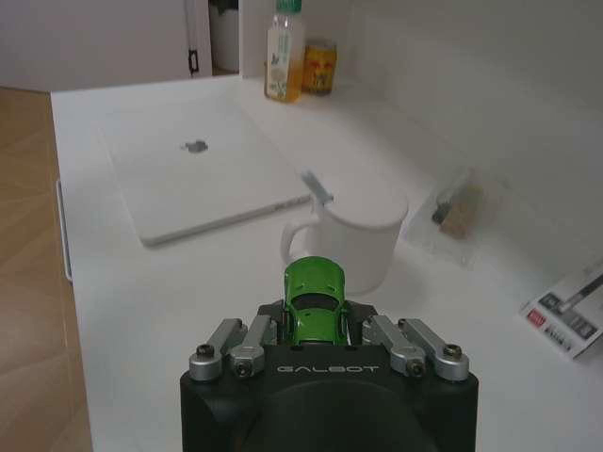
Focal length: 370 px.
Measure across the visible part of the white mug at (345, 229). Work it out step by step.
Real size ≈ 8.8 cm
Opposite edges: (310, 213), (393, 251)
Apparent size = sqrt((393 - 310)^2 + (251 - 213)^2) = 91 px
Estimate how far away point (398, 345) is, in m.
0.137
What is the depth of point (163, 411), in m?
0.281
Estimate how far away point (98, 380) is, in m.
0.291
